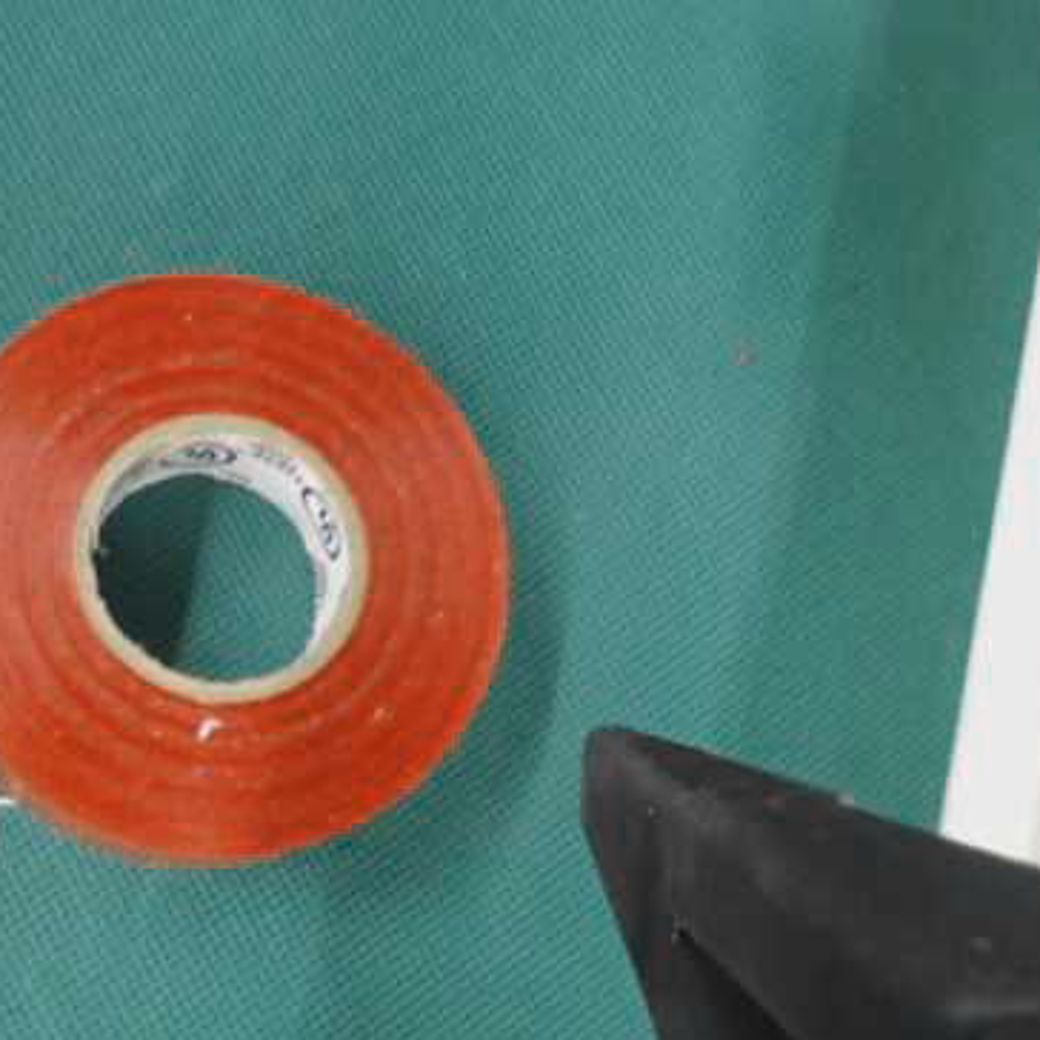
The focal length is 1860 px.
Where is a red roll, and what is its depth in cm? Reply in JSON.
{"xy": [232, 378], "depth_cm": 23.3}
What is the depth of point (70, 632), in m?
0.22
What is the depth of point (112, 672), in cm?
22.3
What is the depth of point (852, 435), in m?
0.27
